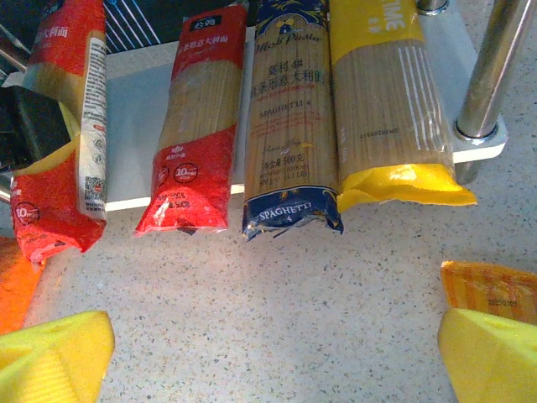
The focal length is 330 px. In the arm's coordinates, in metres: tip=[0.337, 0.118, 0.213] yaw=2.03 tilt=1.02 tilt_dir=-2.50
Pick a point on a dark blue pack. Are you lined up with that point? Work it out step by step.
Dark blue pack: at (289, 117)
Where the gripper would land if lowered straight down: (346, 372)
Gap right in the image ≈ -0.014 m
Gap up in the image ≈ 0.183 m
Image right, in the arm's axes = (cos(yaw), sin(yaw)) = (cos(2.03), sin(2.03)) = (-0.443, 0.896)
Image up, in the arm's axes = (-sin(yaw), cos(yaw)) = (-0.896, -0.443)
Move = gap right × image right + gap up × image up = -0.014 × (-0.443, 0.896) + 0.183 × (-0.896, -0.443) = (-0.158, -0.094) m
Target = tip + move = (0.337, 0.118) + (-0.158, -0.094) = (0.179, 0.024) m
Length of the move = √((-0.158)² + (-0.094)²) = 0.184 m
Lined up (within 0.02 m)? 0.184 ≥ 0.02, so no
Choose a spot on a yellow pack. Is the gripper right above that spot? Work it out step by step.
Yellow pack: at (390, 109)
Where the gripper would land if lowered straight down: (346, 372)
Gap right in the image ≈ 0.064 m
Gap up in the image ≈ 0.169 m
Image right, in the arm's axes = (cos(yaw), sin(yaw)) = (cos(2.03), sin(2.03)) = (-0.443, 0.896)
Image up, in the arm's axes = (-sin(yaw), cos(yaw)) = (-0.896, -0.443)
Move = gap right × image right + gap up × image up = 0.064 × (-0.443, 0.896) + 0.169 × (-0.896, -0.443) = (-0.180, -0.018) m
Target = tip + move = (0.337, 0.118) + (-0.180, -0.018) = (0.157, 0.100) m
Length of the move = √((-0.180)² + (-0.018)²) = 0.181 m
Lined up (within 0.02 m)? 0.181 ≥ 0.02, so no
